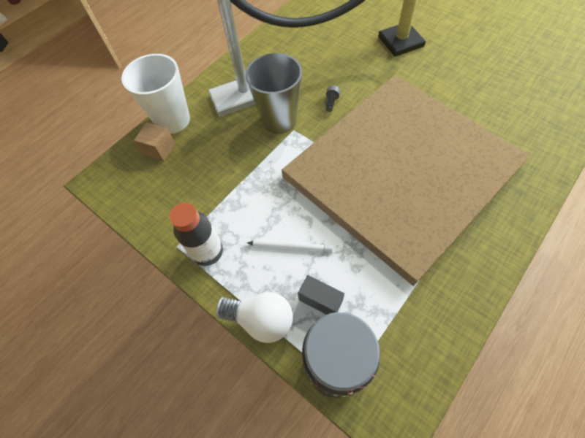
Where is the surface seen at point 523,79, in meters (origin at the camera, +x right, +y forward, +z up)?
(0.384, 0.624, 0.232)

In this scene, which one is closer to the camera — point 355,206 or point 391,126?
point 355,206

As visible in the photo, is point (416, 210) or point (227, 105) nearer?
point (416, 210)

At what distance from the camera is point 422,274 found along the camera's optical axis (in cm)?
45.6

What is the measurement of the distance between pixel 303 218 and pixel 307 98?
0.229 m

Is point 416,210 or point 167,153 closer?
point 416,210

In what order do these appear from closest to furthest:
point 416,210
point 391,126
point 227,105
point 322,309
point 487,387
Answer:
1. point 322,309
2. point 416,210
3. point 391,126
4. point 227,105
5. point 487,387

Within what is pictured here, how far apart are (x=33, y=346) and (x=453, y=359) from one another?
114.2 cm

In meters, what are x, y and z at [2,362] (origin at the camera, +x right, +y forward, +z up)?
(-0.816, 1.054, -0.404)

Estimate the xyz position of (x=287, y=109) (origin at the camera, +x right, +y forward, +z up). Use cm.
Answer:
(-0.7, 54.7, 16.1)

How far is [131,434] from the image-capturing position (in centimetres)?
95.4

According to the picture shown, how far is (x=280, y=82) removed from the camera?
58.1 cm

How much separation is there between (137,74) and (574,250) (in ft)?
4.074

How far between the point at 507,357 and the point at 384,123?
78.8cm

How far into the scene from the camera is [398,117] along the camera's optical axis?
0.570 metres

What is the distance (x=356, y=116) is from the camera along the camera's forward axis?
57.6 centimetres

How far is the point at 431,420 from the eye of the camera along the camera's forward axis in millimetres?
406

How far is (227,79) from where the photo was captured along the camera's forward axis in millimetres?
663

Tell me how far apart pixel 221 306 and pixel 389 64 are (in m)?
0.503

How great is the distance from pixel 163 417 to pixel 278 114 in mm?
846

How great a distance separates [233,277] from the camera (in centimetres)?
49.0

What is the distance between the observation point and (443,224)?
48.5 cm

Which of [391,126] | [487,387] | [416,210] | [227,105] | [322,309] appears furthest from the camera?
[487,387]
